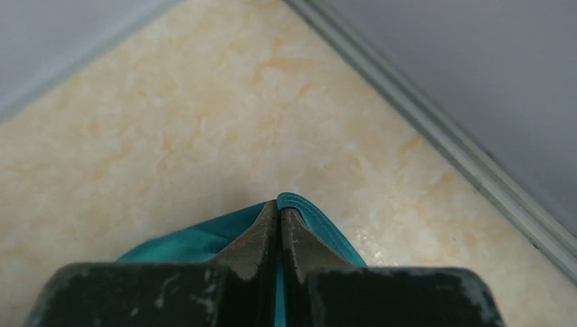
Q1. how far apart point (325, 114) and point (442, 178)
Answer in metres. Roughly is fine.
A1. Close to 0.14 m.

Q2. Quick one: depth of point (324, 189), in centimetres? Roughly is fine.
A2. 31 cm, roughly.

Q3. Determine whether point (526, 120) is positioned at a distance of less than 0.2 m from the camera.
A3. No

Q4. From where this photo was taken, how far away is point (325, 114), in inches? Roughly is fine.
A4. 13 in or so.

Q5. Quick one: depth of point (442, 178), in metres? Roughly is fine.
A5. Around 0.31 m.

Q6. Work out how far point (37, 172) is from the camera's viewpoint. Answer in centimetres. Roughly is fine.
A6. Its depth is about 34 cm.

